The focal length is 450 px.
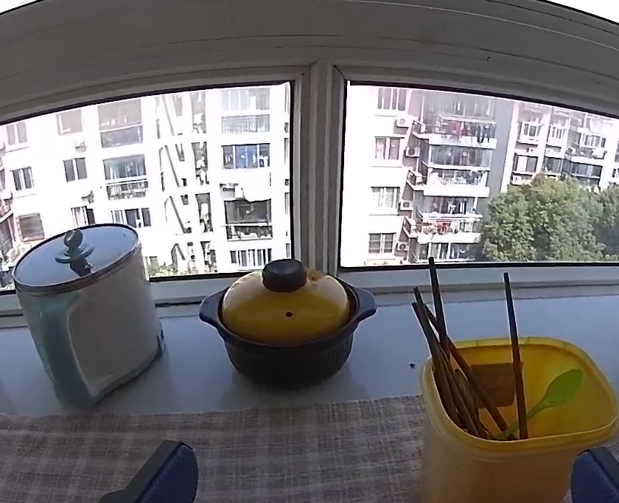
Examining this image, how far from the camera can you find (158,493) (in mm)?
87

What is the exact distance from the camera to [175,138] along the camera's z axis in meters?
0.600

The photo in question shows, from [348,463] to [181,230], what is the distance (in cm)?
41.8

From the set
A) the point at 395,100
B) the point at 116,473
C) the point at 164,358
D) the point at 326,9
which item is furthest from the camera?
the point at 395,100

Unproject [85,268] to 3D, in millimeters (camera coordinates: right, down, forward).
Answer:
(-247, 10, 457)

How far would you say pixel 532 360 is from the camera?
1.121ft

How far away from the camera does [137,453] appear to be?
405 mm

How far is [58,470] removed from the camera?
0.377 meters

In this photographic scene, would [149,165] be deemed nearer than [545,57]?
No

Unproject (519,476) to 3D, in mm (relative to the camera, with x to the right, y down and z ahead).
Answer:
(137, 148, 251)

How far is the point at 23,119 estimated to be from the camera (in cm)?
55.2

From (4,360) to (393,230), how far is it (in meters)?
0.623

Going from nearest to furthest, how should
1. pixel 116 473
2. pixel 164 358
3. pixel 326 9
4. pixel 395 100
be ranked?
pixel 116 473, pixel 326 9, pixel 164 358, pixel 395 100

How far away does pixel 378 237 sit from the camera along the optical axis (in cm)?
68.7

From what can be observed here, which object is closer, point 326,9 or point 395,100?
point 326,9

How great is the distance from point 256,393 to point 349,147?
0.349 meters

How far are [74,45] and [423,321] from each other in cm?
52.2

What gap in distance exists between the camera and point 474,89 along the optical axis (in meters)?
0.573

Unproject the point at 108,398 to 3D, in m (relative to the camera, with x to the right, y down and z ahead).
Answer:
(-0.243, 0.162, 0.481)

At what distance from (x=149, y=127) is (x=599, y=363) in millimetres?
694

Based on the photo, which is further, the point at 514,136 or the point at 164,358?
the point at 514,136

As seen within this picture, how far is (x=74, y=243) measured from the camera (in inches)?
18.89

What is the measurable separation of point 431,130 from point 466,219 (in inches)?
6.14
